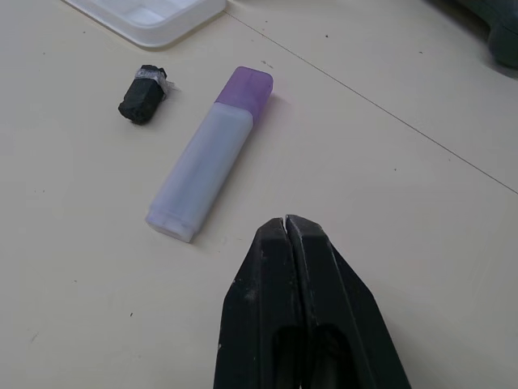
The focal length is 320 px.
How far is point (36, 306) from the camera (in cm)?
13.9
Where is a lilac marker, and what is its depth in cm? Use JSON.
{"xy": [180, 207], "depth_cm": 15.5}
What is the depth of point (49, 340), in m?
0.132
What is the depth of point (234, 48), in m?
0.241
